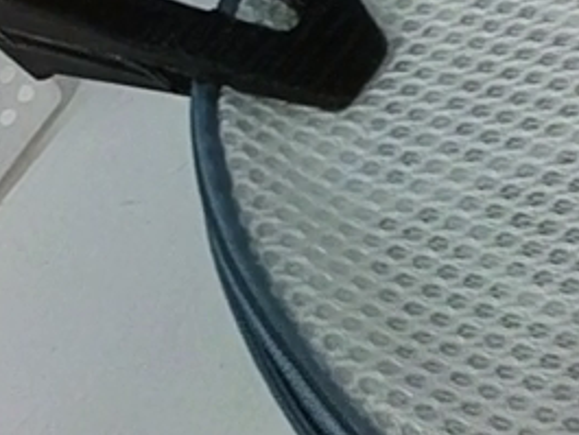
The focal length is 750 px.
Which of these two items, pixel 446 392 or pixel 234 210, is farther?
pixel 234 210

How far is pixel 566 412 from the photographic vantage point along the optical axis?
0.09 meters

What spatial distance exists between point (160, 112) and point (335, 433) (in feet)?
0.88

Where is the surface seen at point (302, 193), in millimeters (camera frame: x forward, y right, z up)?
(121, 2, 4)

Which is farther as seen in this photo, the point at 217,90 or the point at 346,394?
the point at 217,90

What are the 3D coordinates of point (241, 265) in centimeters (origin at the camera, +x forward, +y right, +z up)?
(11.6, -0.7, -0.7)

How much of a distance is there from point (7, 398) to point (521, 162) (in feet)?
0.83

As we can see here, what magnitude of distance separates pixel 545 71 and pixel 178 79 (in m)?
0.06

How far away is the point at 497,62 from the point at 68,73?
8.7 centimetres

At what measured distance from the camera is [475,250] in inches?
4.34

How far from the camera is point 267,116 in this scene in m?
0.13

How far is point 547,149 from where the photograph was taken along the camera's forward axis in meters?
0.11

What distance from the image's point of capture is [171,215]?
0.31 metres

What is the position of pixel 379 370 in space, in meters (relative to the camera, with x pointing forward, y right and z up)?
(0.103, 0.012, -0.022)

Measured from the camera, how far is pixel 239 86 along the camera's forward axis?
4.88 inches

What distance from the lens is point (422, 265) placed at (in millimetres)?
112

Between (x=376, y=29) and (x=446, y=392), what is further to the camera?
(x=376, y=29)

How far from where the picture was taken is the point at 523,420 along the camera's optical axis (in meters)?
0.09

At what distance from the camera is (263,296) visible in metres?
0.11

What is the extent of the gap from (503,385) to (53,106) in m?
0.32

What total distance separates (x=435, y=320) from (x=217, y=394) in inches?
6.46
